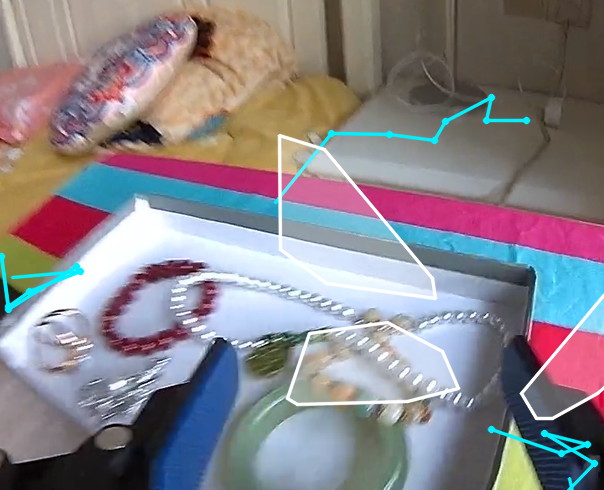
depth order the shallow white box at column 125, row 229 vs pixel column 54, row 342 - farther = shallow white box at column 125, row 229
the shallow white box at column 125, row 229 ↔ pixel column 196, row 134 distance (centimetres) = 54.8
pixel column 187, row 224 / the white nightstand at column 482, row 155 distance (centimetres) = 49.7
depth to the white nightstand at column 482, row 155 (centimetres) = 66.3
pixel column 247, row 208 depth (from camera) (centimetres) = 37.2
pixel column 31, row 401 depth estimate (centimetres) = 24.7
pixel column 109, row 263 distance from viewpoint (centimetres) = 32.9
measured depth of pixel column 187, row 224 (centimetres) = 34.0
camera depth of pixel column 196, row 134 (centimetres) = 85.1
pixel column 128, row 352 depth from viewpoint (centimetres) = 26.0
